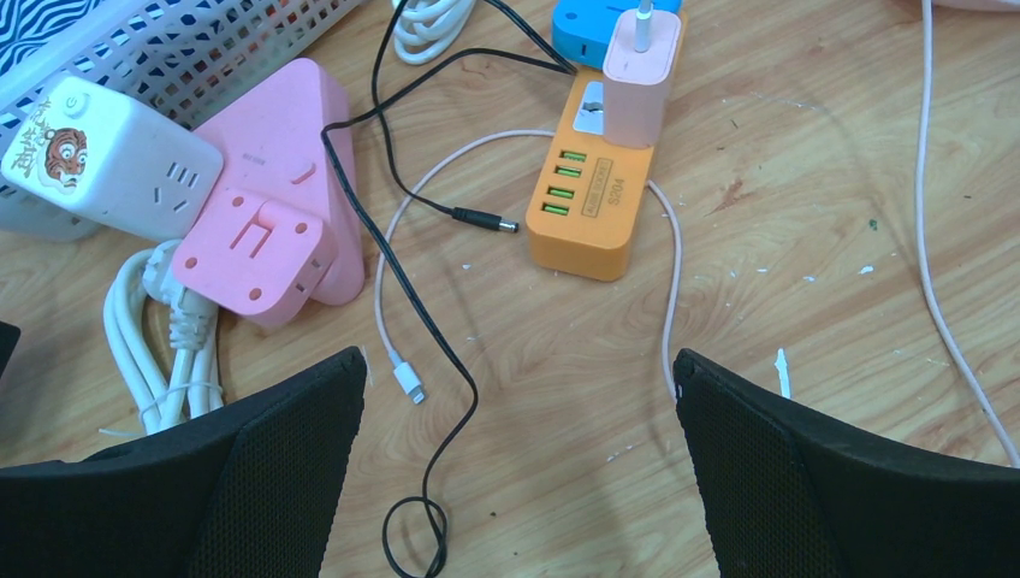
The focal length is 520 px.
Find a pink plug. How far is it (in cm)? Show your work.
Location: (639, 65)
Endpoints: (603, 67), (670, 80)
Apparent span = √((670 − 603)² + (80 − 67)²) = 68 px
True span ≈ 2.8 cm
Distance from the camera = focal length × true span / apparent span = 520 × 2.8 / 68 = 21.4 cm
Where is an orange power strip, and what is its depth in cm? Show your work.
Location: (589, 189)
Endpoints: (544, 162), (644, 186)
Apparent span = √((644 − 544)² + (186 − 162)²) = 103 px
True span ≈ 4.8 cm
Distance from the camera = focal length × true span / apparent span = 520 × 4.8 / 103 = 24.2 cm
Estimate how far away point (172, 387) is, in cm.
24.7
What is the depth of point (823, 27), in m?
0.303
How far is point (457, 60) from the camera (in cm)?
33.5
